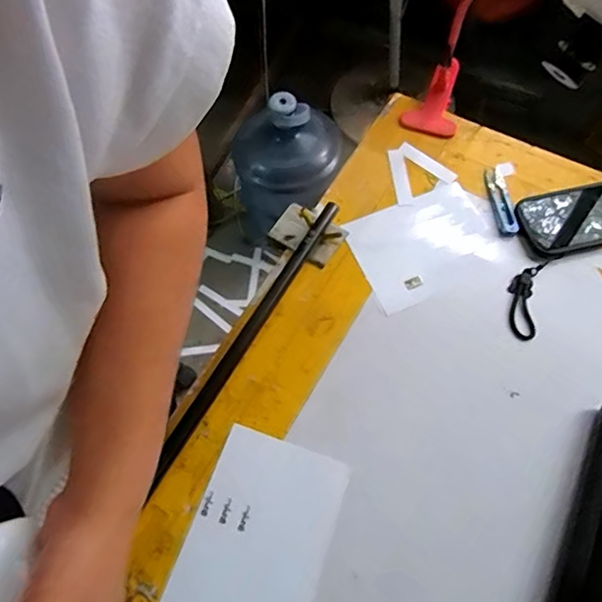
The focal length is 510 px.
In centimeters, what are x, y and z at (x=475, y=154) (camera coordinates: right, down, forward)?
(22.7, -19.1, 64.5)

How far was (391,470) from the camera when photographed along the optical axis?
19.49 inches

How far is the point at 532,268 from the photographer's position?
567 millimetres

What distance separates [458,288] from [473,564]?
0.890ft

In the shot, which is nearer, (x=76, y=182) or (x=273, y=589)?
(x=76, y=182)

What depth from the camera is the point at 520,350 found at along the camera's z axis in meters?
0.537

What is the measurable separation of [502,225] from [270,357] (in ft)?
1.029

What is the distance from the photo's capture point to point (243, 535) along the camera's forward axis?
1.570ft

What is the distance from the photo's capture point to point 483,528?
0.467m

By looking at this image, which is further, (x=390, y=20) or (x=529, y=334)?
(x=390, y=20)

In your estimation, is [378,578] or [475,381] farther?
[475,381]

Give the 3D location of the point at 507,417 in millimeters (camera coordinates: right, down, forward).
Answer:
(207, 115, 510)

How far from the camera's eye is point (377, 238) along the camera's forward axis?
0.599 meters

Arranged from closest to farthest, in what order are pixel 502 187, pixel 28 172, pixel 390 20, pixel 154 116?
pixel 28 172 → pixel 154 116 → pixel 502 187 → pixel 390 20

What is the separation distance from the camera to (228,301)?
52.20 inches

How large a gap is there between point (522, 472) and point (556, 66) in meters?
1.374

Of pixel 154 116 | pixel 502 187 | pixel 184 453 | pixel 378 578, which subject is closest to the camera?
pixel 154 116

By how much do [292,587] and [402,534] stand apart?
4.26 inches

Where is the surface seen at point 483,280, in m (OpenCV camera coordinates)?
(0.207, -0.025, 0.570)

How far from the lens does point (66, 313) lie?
0.253 m

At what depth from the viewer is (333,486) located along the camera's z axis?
49.3cm

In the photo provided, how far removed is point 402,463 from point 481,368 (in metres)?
0.130

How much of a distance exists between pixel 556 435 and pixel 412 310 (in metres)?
0.186
